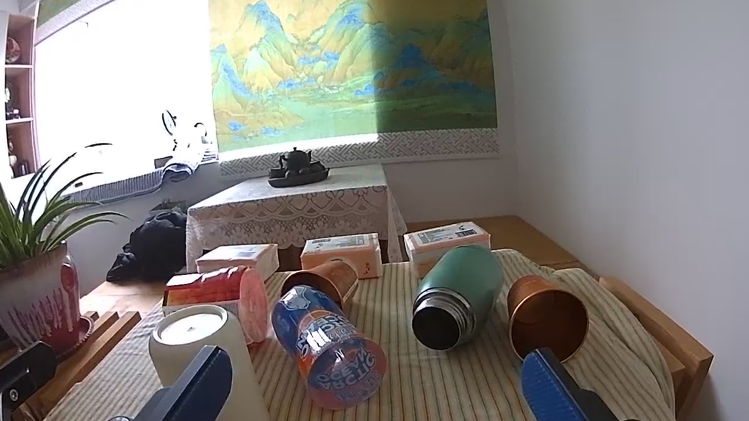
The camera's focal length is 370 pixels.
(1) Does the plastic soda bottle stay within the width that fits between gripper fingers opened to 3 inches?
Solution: yes
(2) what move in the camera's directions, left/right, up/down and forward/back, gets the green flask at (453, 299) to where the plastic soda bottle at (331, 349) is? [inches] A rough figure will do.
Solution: left: 4 inches, down: 1 inch and back: 2 inches
